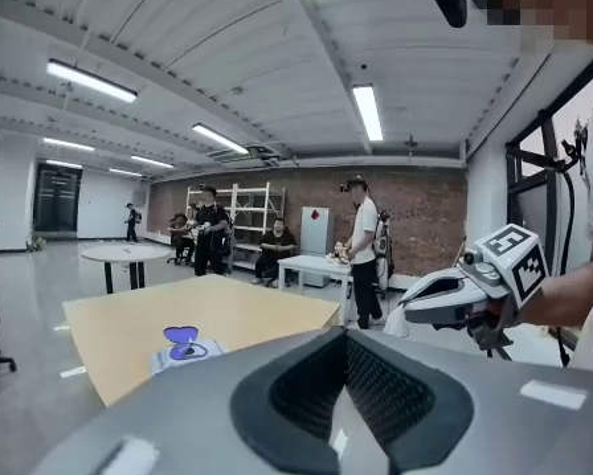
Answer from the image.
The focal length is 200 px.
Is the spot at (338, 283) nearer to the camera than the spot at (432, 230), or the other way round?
spot at (432, 230)
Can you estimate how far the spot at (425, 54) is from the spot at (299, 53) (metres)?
1.31
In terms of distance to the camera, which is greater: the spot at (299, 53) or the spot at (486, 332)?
spot at (299, 53)
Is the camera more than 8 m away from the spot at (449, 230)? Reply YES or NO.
NO.
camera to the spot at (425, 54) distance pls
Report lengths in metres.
1.27
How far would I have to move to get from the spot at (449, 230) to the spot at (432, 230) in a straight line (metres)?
0.36
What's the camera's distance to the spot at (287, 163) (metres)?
4.62
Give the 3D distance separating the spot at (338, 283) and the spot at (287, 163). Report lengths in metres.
3.01
